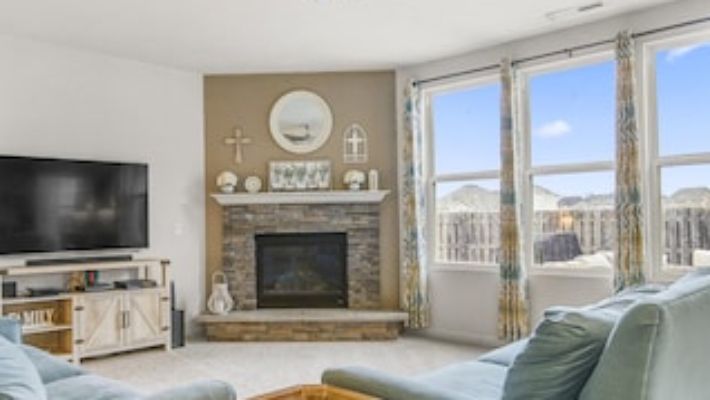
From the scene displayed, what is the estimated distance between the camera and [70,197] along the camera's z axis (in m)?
4.83

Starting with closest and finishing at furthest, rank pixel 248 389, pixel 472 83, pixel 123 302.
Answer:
1. pixel 248 389
2. pixel 123 302
3. pixel 472 83

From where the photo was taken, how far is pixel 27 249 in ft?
14.9

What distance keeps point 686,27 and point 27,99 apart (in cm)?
511

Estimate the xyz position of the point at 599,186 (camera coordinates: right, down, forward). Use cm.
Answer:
(196, -11, 500)

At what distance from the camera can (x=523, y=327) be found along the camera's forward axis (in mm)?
5115

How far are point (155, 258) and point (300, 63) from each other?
233cm

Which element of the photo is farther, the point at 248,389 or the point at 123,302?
the point at 123,302

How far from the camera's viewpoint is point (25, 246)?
4545 mm

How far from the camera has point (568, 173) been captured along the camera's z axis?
513 centimetres

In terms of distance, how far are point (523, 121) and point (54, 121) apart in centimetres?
410

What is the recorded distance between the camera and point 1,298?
4.21 meters

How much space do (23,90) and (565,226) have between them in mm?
4698

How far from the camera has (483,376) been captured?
2.50 metres

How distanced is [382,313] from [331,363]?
1.05 metres

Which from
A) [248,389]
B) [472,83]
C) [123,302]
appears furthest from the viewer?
[472,83]

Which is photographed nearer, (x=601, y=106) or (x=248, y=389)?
(x=248, y=389)

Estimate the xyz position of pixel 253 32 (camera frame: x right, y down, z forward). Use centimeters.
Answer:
(-85, -136, 469)

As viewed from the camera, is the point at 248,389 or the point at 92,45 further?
the point at 92,45

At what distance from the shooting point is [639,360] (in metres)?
1.57

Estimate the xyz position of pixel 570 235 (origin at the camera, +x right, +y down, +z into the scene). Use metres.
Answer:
(1.77, 0.30, 5.12)

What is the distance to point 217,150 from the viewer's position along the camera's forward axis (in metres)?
5.93

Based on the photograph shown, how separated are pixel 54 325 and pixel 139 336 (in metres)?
0.70
